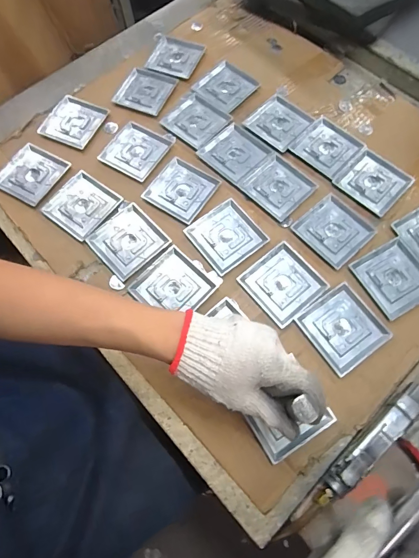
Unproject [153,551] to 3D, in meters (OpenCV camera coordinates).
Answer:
(-0.151, 0.735, 0.940)

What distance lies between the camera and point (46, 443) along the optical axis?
1.311 ft

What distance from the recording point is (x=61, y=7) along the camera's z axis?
659 millimetres

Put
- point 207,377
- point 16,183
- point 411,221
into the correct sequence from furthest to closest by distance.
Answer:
point 16,183 > point 411,221 > point 207,377

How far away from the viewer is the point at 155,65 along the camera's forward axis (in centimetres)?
59.7

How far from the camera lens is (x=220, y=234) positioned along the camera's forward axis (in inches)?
19.12

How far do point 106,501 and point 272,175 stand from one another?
1.602ft

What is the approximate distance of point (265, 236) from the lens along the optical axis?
48.2 cm

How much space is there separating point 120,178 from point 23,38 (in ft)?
1.283

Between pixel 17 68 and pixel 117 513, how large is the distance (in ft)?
2.729

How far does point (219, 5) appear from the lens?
2.103 feet

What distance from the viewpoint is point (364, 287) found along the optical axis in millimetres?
455

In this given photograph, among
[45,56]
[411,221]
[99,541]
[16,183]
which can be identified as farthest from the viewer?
[45,56]

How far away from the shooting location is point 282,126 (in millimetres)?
548

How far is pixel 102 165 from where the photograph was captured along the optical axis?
53.7cm

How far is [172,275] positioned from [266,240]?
0.466 ft

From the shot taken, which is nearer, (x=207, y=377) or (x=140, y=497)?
(x=207, y=377)

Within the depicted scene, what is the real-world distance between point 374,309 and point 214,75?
1.563 feet

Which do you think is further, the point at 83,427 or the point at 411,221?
the point at 411,221

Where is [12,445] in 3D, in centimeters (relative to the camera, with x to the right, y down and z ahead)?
(-21.7, 18.4, 38.2)

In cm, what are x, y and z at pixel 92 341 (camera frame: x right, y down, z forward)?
(-11.3, 5.9, 32.9)

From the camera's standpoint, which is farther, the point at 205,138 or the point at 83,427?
the point at 205,138

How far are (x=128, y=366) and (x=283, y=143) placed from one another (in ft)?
1.360
